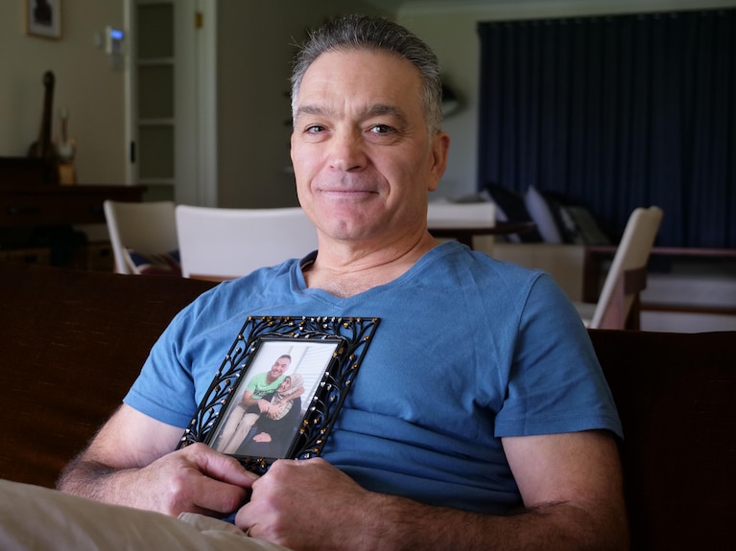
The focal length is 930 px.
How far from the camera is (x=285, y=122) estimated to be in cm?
668

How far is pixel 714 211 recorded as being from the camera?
7914 mm

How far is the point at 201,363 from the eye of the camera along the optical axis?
4.24 feet

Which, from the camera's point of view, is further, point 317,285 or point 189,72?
point 189,72

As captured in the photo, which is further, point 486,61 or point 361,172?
point 486,61

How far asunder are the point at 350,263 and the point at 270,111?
18.3 feet

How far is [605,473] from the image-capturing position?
1.03 m

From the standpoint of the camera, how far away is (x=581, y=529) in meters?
0.97

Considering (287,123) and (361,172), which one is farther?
(287,123)

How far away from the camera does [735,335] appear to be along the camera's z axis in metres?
1.18

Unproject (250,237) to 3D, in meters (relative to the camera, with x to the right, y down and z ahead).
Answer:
(-0.33, -0.11, 2.59)

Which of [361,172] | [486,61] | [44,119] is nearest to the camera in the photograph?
[361,172]

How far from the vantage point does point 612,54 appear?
26.7ft

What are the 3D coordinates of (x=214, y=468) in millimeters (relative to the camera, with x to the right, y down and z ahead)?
(-177, 223, 1072)

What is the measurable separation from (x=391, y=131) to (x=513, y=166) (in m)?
7.37

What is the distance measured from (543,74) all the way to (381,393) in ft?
25.1

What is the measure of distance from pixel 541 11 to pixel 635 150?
1525 mm

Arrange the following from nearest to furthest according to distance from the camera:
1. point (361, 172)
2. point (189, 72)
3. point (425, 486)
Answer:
point (425, 486)
point (361, 172)
point (189, 72)

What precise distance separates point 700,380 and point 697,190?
23.8ft

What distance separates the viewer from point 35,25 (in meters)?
4.47

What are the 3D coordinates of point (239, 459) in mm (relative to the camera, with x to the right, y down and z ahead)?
(-156, 224, 1126)

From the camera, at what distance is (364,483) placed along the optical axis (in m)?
1.09

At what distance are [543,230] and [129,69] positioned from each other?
302cm
